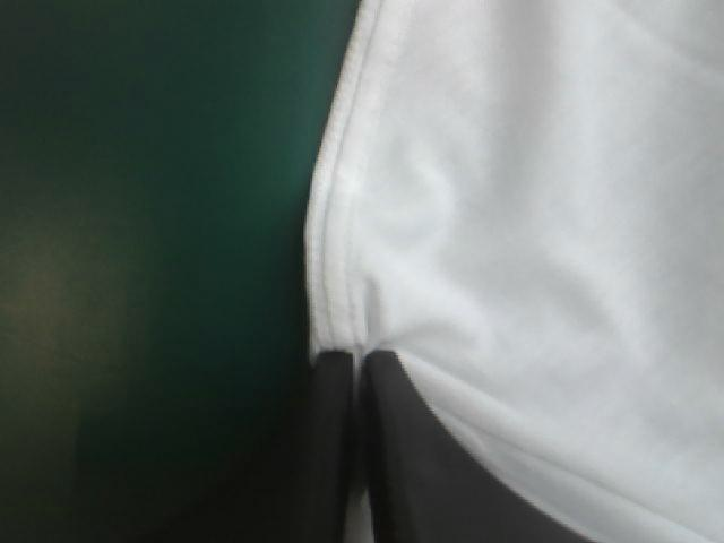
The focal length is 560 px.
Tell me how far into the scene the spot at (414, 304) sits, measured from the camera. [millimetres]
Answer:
about 126 mm
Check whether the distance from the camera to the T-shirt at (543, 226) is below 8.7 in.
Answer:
yes
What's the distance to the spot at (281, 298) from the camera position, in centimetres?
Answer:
about 12.3 cm
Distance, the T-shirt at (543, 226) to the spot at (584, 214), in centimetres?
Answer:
about 1.1 cm
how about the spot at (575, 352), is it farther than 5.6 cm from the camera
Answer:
yes
